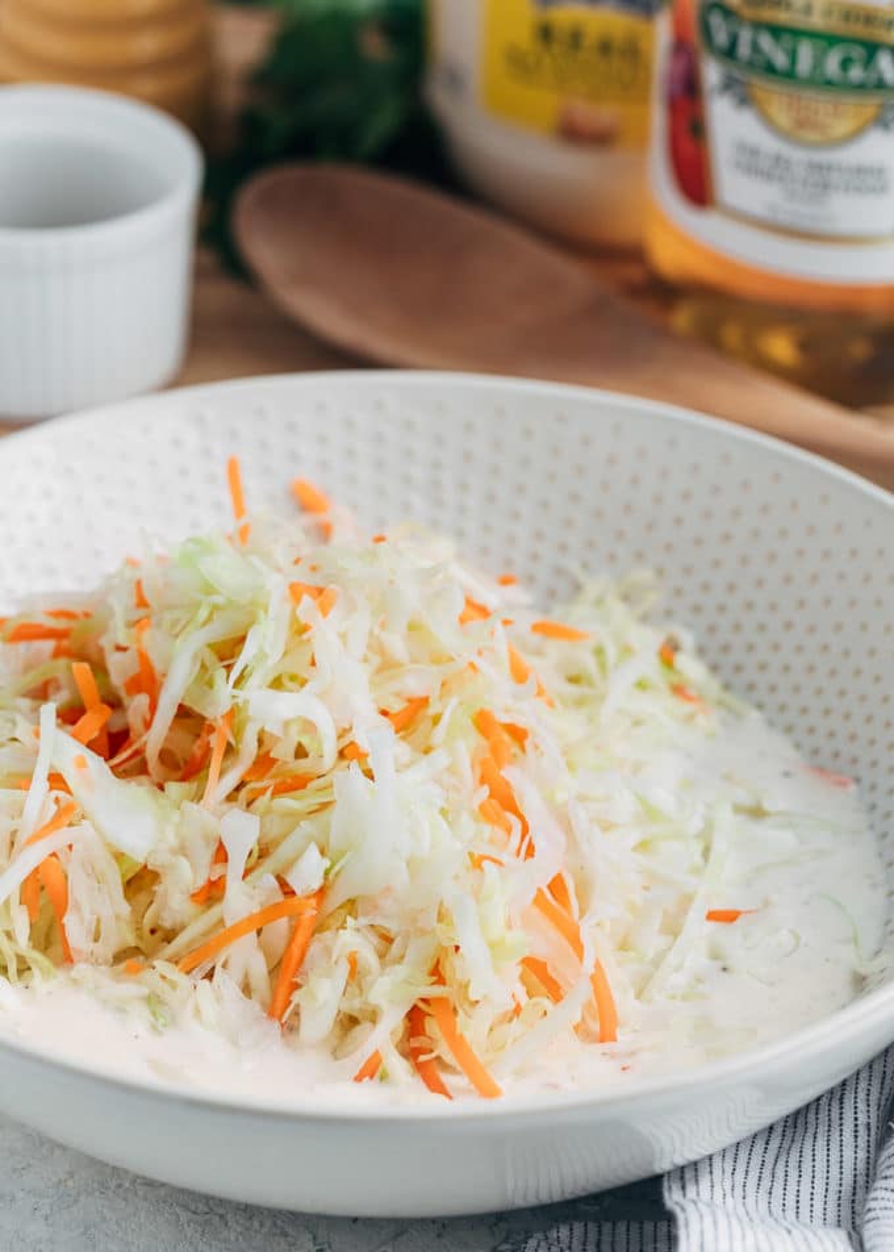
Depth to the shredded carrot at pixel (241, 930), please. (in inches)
Around 28.3 in.
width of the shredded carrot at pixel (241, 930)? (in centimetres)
It measures about 0.4 cm.
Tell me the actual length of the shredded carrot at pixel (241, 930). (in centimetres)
Probably 3.8 cm.
